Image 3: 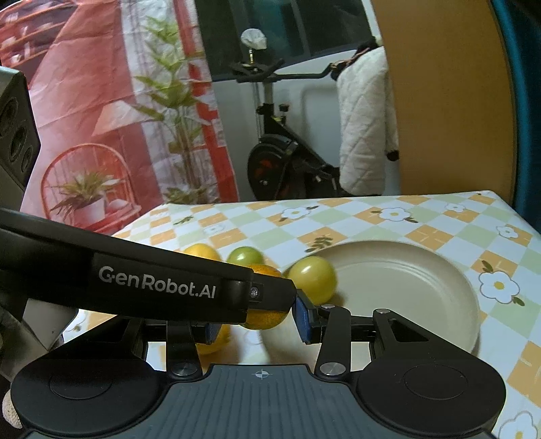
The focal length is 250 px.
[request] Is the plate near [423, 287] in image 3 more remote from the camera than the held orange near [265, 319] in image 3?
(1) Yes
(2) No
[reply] 1
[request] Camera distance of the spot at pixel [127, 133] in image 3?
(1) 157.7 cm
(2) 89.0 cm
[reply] 2
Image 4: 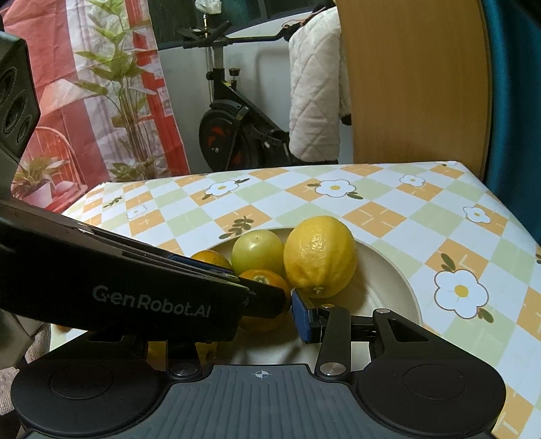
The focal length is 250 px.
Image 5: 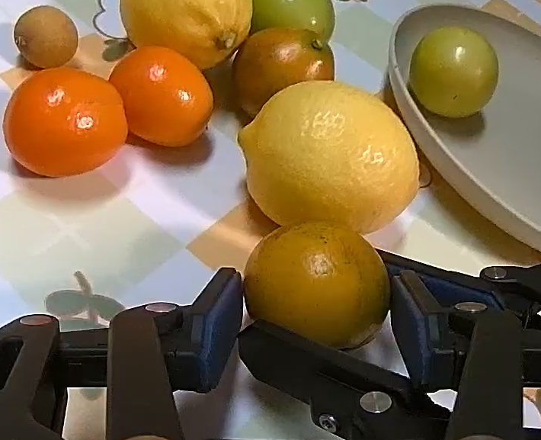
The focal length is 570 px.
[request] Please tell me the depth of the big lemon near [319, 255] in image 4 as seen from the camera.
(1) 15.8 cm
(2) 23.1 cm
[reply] 1
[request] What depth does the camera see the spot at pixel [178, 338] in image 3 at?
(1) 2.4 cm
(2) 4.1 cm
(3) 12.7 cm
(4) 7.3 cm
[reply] 4
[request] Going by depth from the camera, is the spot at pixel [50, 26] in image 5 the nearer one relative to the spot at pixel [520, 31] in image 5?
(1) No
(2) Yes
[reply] 2
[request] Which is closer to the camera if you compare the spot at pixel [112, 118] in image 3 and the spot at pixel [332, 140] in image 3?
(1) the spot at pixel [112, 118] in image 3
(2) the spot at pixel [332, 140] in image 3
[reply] 1
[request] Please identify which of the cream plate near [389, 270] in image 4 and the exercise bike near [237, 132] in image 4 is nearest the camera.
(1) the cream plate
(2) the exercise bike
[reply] 1
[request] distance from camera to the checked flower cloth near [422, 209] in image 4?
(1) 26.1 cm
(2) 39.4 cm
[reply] 1
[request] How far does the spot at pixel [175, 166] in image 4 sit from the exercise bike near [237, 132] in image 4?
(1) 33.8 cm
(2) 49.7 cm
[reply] 1
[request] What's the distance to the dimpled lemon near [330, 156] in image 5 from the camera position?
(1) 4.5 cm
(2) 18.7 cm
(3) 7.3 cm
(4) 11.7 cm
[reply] 2
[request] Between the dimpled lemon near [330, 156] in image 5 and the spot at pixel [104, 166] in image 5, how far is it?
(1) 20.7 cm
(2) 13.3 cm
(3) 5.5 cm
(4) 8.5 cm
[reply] 4
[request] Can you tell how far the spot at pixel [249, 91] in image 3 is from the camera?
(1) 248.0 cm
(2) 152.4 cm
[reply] 2
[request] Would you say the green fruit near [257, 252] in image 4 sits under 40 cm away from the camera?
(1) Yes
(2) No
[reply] 1
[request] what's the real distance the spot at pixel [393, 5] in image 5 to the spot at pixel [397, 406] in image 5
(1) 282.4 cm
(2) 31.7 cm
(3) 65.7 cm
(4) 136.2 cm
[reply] 2
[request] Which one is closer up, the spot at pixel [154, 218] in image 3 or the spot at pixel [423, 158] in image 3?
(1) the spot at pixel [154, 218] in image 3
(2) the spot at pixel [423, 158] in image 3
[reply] 2
